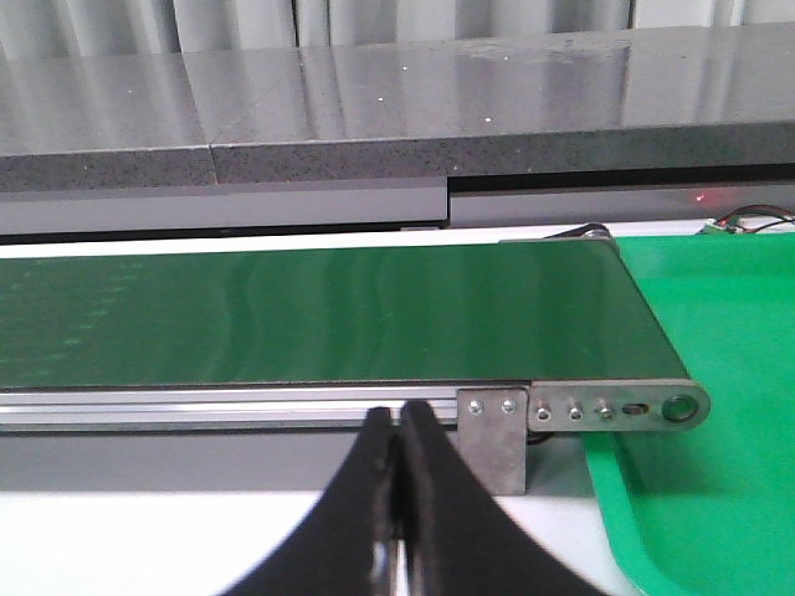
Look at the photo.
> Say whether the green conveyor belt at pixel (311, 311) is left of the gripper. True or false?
true
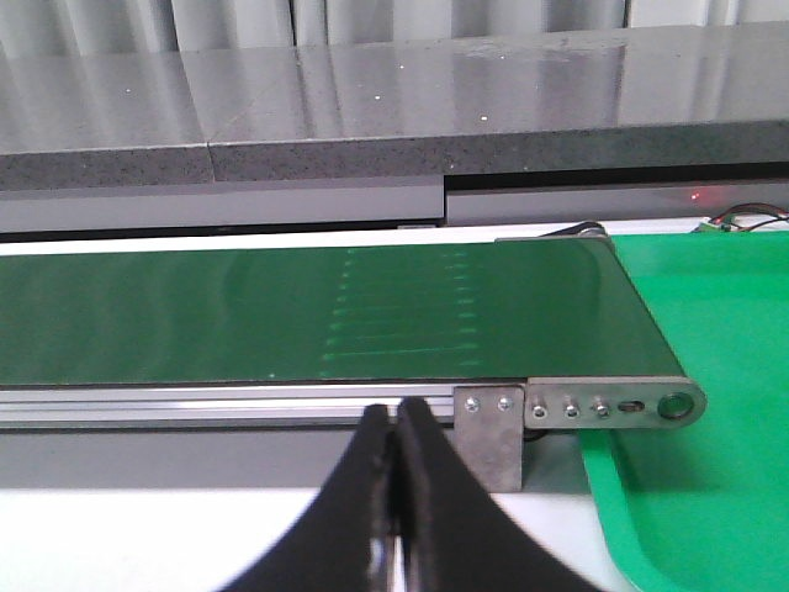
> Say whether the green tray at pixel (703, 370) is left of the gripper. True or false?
false
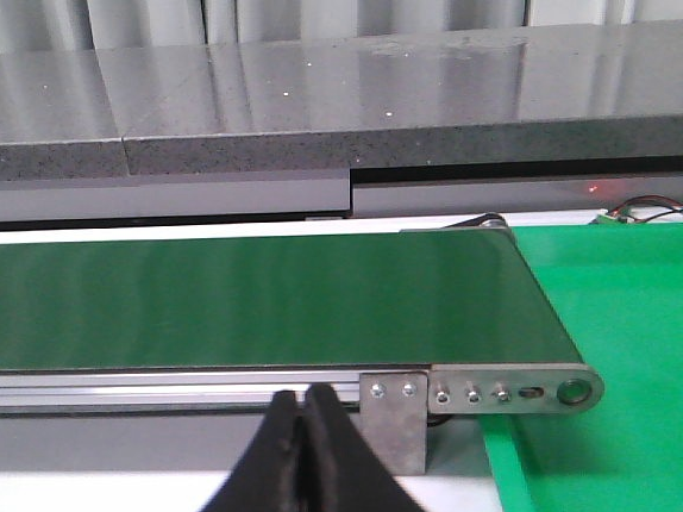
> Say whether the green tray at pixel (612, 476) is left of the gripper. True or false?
false
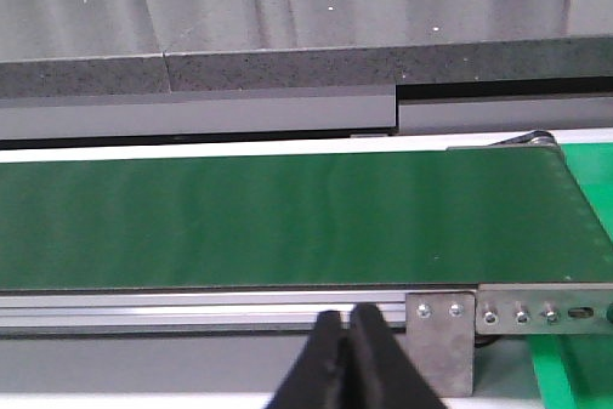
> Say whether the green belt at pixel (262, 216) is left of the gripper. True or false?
true
